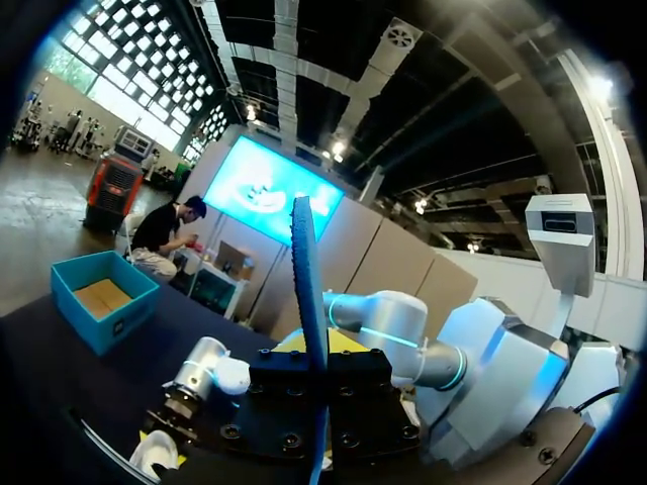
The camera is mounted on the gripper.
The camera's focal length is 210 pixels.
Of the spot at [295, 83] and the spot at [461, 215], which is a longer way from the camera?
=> The spot at [461, 215]
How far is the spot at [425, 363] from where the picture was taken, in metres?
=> Approx. 0.35 m
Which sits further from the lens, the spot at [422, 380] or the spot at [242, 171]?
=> The spot at [242, 171]
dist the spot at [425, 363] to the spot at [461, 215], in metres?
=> Approx. 7.88 m
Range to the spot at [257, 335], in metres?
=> Approx. 1.01 m
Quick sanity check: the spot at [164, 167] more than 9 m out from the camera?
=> Nope
